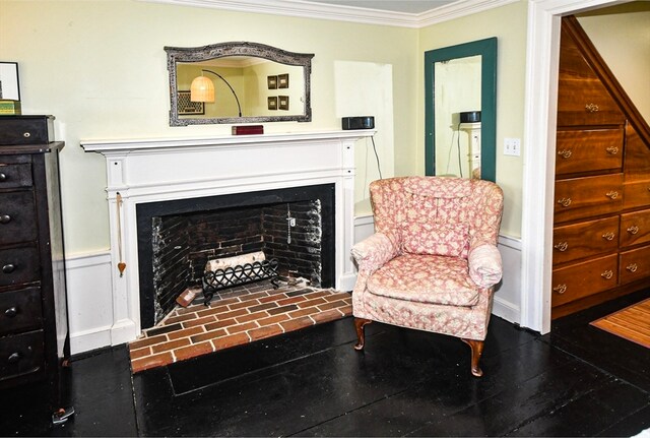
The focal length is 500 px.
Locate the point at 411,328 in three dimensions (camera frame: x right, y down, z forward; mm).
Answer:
(500, 631, 2906)

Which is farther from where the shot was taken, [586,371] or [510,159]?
[510,159]

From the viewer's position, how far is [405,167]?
3.96 meters

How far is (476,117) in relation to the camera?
3395 millimetres

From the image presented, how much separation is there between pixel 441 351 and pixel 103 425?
70.8 inches

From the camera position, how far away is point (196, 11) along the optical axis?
3.01 meters

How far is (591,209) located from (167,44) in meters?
2.91

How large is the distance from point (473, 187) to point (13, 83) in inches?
103

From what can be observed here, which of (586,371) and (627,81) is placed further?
(627,81)

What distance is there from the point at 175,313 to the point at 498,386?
210 centimetres

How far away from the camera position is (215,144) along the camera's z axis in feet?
10.2

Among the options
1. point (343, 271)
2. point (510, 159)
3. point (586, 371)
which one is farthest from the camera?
point (343, 271)

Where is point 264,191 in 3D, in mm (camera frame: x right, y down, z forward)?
(-408, -185, 3410)

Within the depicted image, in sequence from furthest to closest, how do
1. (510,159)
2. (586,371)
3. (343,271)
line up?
(343,271) → (510,159) → (586,371)

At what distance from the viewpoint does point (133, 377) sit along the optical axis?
2686 mm

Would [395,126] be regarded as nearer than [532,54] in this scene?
No

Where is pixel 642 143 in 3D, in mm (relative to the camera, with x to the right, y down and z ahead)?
(2274, -538, 3617)

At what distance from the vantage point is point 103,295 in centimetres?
299

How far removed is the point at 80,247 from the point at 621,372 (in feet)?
9.97

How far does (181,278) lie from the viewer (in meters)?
3.64

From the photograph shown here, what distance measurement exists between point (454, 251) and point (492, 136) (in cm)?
80

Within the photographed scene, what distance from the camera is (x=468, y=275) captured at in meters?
2.76

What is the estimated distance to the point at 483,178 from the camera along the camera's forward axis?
3371mm
